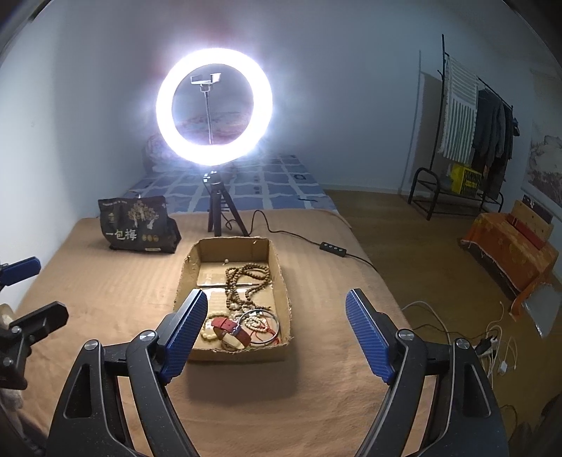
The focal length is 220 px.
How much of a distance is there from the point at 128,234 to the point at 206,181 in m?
0.26

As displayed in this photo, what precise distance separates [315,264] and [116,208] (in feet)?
1.74

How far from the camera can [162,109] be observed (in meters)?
0.37

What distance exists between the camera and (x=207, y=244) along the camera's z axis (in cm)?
45.4

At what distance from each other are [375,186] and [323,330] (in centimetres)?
188.2

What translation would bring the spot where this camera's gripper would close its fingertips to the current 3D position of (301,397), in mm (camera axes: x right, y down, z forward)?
(34, 194, 112)

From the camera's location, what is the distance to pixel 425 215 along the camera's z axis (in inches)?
61.32

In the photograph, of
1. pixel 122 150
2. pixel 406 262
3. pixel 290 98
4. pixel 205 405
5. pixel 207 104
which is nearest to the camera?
pixel 205 405

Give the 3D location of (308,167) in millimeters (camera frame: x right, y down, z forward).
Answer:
(272, -560, 1751)

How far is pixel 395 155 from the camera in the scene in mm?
1734

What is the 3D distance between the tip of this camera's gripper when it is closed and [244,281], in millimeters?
311

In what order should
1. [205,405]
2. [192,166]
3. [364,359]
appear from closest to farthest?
[205,405] → [364,359] → [192,166]

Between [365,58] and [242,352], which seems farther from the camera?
[365,58]

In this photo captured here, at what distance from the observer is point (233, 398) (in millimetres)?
234

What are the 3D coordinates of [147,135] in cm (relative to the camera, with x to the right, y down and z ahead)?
(-81.4, -61.9, 108.6)

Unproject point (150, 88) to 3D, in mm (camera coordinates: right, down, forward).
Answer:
(-808, -932, 978)

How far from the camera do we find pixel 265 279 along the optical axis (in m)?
0.43

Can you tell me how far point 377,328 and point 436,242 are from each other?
1.57 meters

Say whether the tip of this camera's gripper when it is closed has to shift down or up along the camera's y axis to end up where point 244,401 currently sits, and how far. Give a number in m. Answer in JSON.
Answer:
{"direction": "down", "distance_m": 0.196}

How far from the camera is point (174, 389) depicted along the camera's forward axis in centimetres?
23.0

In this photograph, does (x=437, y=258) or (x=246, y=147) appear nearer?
(x=246, y=147)

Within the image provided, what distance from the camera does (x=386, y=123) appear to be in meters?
1.56

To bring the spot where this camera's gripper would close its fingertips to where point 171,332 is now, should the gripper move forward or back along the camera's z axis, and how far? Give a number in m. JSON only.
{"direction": "back", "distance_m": 0.052}

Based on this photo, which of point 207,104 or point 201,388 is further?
point 207,104

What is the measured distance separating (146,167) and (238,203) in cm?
78.9

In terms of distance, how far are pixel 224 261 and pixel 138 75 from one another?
122.3 cm

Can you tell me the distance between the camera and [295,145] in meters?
1.64
